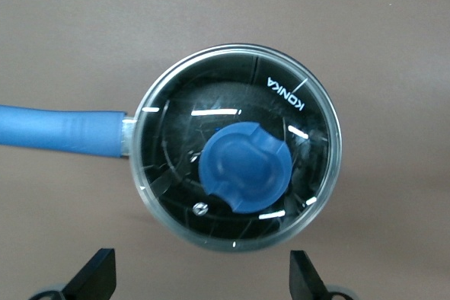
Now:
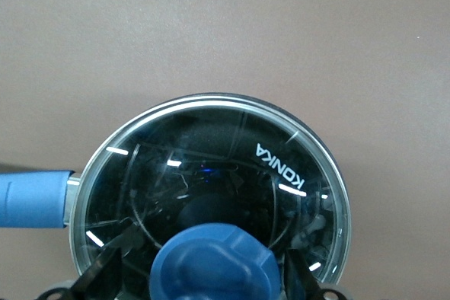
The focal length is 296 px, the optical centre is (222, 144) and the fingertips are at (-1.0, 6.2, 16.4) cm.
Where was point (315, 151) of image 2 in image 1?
[314, 88]
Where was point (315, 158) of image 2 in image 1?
[314, 94]
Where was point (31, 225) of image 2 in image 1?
[98, 153]
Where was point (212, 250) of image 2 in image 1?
[242, 144]
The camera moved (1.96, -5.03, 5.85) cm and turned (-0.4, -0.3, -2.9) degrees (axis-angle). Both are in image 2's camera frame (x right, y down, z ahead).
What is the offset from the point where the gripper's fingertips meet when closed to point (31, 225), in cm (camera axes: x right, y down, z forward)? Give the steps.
Same point in image 1: (98, 153)
Lens distortion: small
Without the rotation = (98, 153) rotated by (0.4, 0.3, 2.9) degrees = (100, 145)
Disparity in y = 145 - 225 = -80 px
Pixels from centre = 145 - 144 = 1 px
Depth = (focal length * move down - pixels from centre * move ahead) / disparity = (296 * (-5.03) - 1 * 5.85) / (-80) = (-1488.88 - 5.85) / (-80) = -1494.73 / (-80) = 18.7 cm
Right of the camera: about -12.2 cm
Down from the camera: about 5.2 cm
Offset = (right, down, depth) - fingertips = (-12.2, 5.2, 18.7) - (-1.0, 6.2, 16.4) = (-11.2, -1.0, 2.3) cm
Between the fingers? no
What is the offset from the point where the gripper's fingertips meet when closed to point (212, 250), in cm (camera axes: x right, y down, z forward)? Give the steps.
Same point in image 1: (242, 144)
Lens distortion: small
Without the rotation = (242, 144) rotated by (0.4, 0.3, 2.9) degrees = (244, 143)
Disparity in y = 143 - 250 = -107 px
Pixels from centre = 143 - 144 = -1 px
Depth = (focal length * move down - pixels from centre * move ahead) / disparity = (296 * (-5.03) - (-1) * 5.85) / (-107) = (-1488.88 - (-5.85)) / (-107) = -1483.03 / (-107) = 13.9 cm
Right of the camera = (x - centre x) * depth / focal length = (212 - 222) * 13.9 / 296 = -0.5 cm
Down from the camera = (y - centre y) * depth / focal length = (250 - 144) * 13.9 / 296 = 5.0 cm
Offset = (right, down, depth) - fingertips = (-0.5, 5.0, 13.9) - (-1.0, 6.2, 16.4) = (0.5, -1.2, -2.5) cm
Between the fingers? maybe
